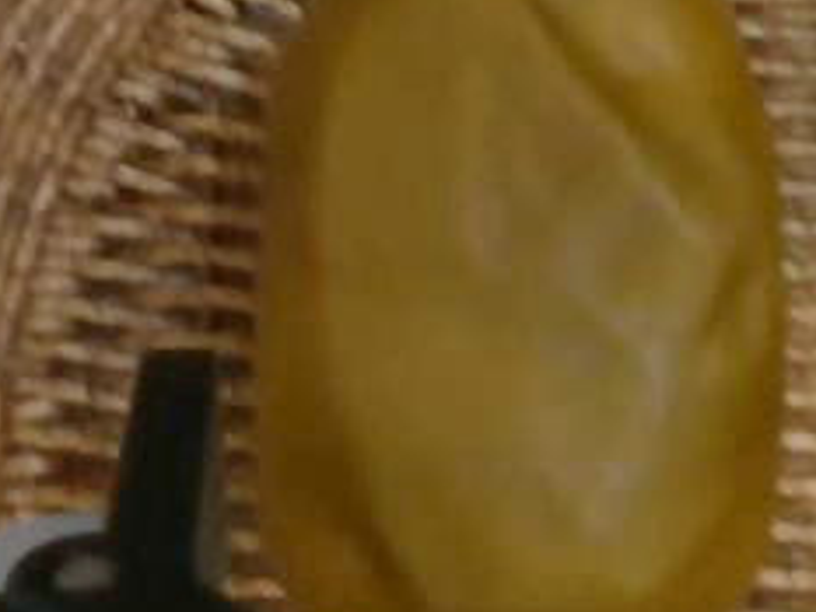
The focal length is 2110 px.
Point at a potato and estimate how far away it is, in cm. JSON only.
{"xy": [516, 288], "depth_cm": 19.5}
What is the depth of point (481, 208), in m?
0.198
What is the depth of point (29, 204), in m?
0.259
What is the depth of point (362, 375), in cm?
19.5
